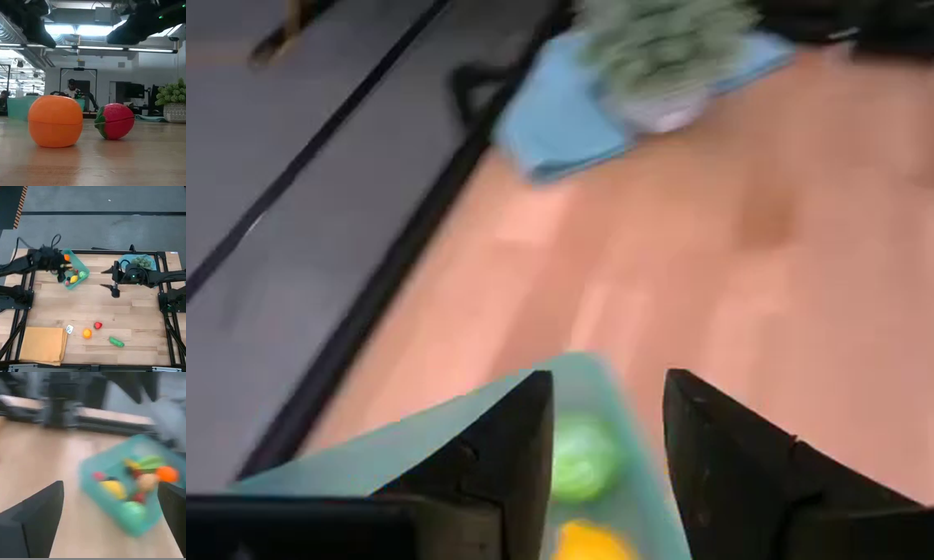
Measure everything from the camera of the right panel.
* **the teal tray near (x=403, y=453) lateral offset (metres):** 0.105 left
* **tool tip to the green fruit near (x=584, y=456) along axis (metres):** 0.150
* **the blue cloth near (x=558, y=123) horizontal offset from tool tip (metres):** 0.016 left
